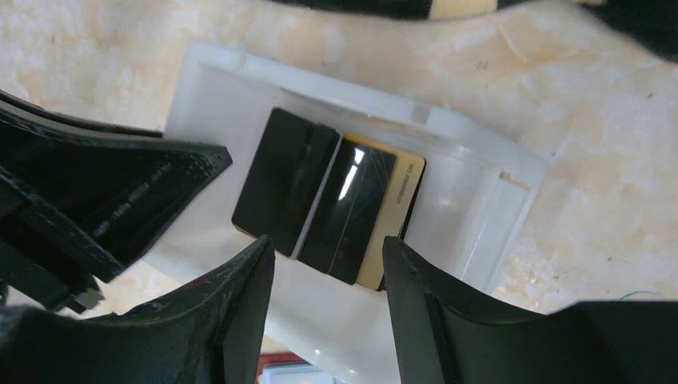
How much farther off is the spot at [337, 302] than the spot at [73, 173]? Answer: By about 86 mm.
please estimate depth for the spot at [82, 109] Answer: Its depth is about 296 mm.
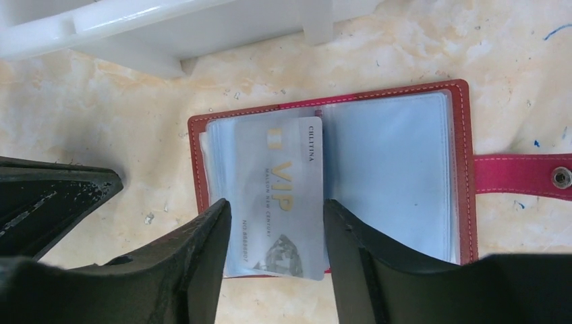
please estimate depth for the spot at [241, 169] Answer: Its depth is about 168 mm.
